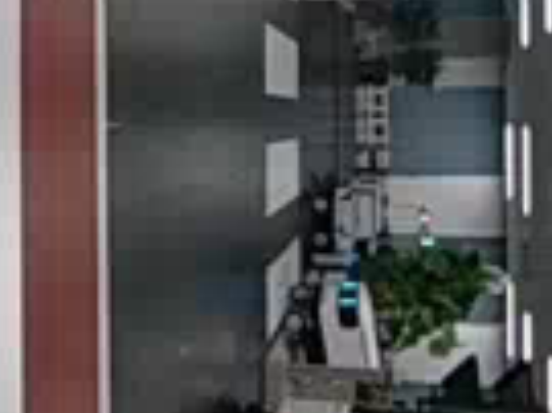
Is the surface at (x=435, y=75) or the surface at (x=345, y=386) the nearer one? The closer one is the surface at (x=345, y=386).
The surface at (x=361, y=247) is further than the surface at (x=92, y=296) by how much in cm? Roughly 659 centimeters.
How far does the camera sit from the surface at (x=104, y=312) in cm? 338 centimeters from the camera.
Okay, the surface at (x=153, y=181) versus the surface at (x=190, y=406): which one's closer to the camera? The surface at (x=153, y=181) is closer to the camera.
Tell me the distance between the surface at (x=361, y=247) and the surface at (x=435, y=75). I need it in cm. It's about 309 centimeters.
